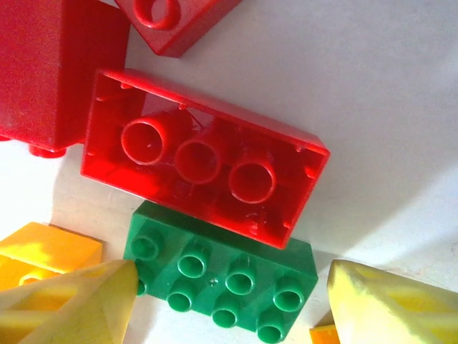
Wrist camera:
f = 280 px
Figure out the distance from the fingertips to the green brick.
Roughly 0.8 centimetres
